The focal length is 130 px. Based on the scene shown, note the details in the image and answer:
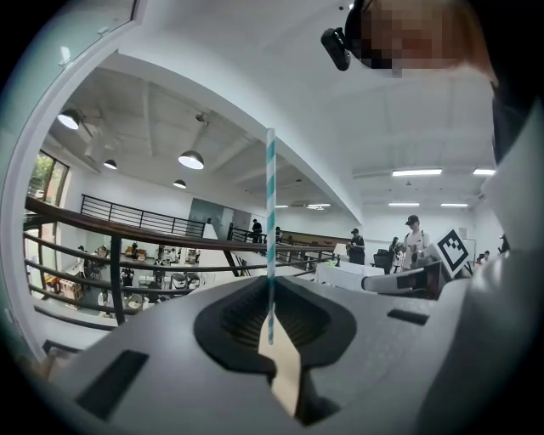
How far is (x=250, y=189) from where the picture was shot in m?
7.328

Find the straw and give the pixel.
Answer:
[270, 220]

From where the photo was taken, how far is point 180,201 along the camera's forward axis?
5147 millimetres

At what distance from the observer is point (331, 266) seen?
1713mm

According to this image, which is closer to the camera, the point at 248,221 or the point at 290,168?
the point at 290,168

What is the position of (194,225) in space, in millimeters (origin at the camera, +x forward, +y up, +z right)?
(5707, -451, -3777)

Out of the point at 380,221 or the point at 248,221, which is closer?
the point at 380,221

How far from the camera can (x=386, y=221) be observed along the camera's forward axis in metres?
4.950

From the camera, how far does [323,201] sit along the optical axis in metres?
6.657

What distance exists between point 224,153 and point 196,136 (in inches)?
44.10

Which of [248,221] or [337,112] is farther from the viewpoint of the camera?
[248,221]

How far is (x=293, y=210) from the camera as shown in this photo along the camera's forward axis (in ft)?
25.557

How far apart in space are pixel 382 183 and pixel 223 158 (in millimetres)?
6071

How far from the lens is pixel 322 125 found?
216.2 centimetres

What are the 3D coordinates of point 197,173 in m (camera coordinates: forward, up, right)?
(5.346, 1.992, -3.451)

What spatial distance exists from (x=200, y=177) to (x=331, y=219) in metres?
6.870

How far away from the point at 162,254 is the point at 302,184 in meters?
8.513

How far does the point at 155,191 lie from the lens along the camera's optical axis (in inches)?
170.50
